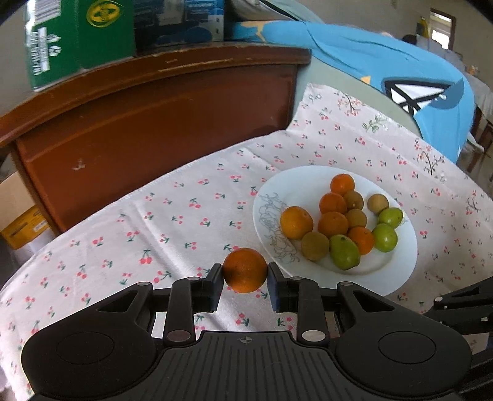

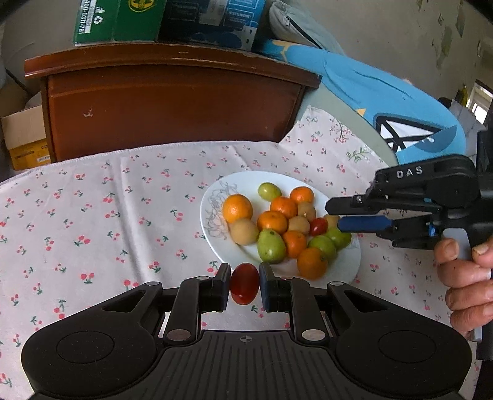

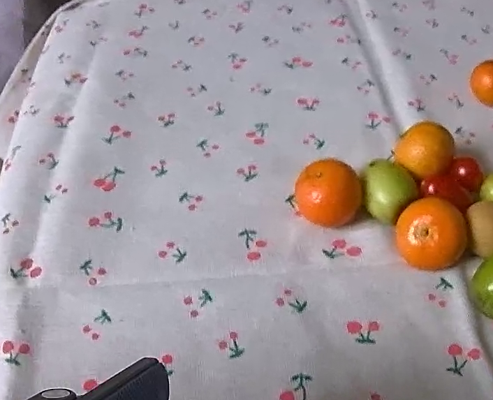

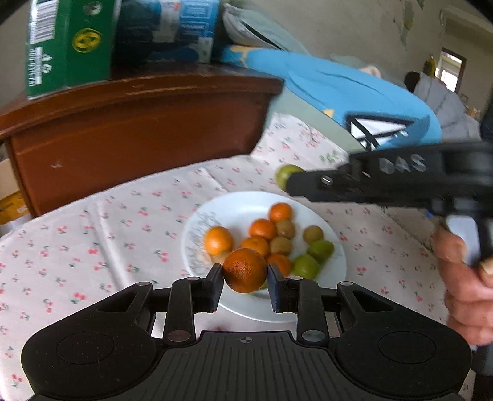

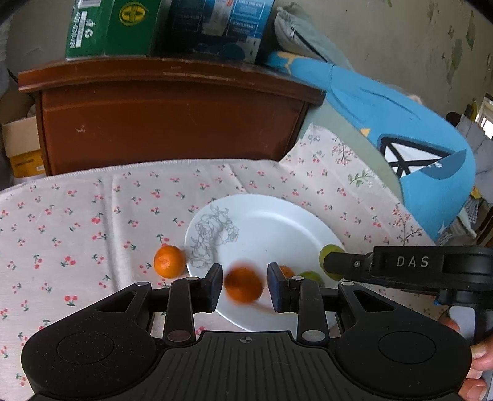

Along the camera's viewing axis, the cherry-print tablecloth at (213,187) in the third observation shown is 27 cm out.
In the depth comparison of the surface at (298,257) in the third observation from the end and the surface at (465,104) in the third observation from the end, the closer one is the surface at (298,257) in the third observation from the end.
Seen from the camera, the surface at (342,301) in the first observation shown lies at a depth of 8 cm.
